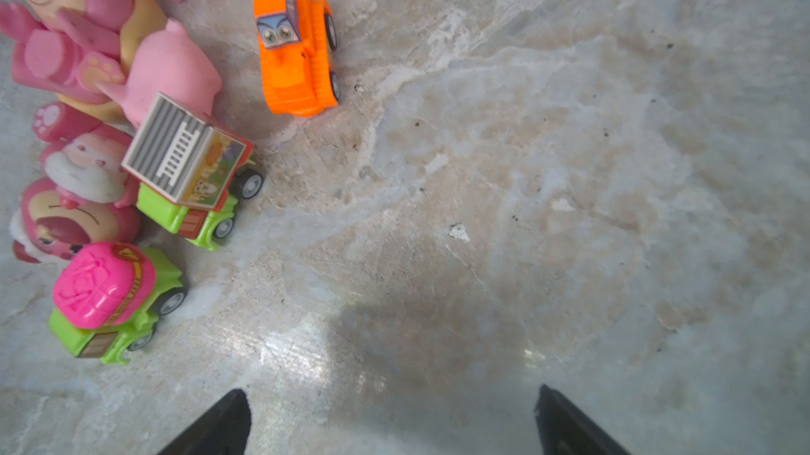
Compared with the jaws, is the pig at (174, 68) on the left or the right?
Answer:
Left
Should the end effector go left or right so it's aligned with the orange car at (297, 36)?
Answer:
Left
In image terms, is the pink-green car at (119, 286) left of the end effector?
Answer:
Yes
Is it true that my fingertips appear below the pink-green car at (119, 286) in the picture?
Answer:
Yes
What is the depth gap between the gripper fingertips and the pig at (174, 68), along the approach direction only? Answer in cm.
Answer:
7.7 centimeters
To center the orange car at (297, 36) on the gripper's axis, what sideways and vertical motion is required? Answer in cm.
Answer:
3.4 centimeters to the left and 9.8 centimeters up
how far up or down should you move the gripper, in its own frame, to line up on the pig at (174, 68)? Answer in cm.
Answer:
8.8 centimeters up
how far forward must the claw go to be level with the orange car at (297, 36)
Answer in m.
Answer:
0.071 meters
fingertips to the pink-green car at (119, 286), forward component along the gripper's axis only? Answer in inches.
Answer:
1.3 inches
